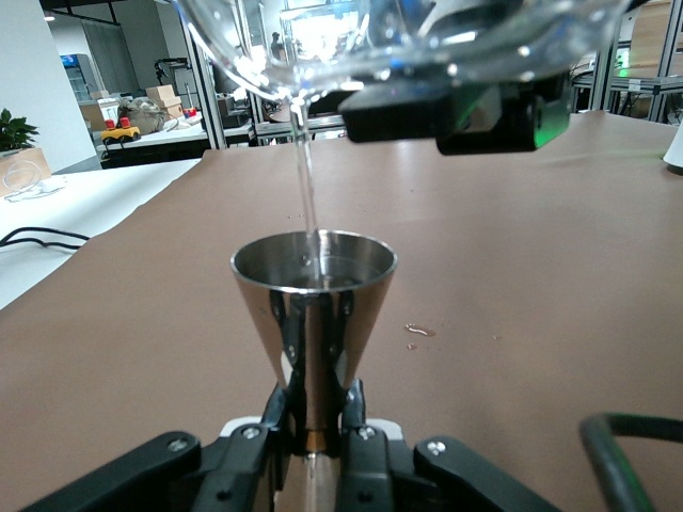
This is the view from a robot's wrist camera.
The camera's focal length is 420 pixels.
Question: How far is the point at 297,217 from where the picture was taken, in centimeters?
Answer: 67 cm

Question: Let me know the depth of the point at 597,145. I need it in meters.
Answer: 0.87 m

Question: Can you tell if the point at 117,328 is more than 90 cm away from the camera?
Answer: no

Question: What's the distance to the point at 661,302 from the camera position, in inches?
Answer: 14 in

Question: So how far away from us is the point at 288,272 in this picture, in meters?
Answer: 0.13 m

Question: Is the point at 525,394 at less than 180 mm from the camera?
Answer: no

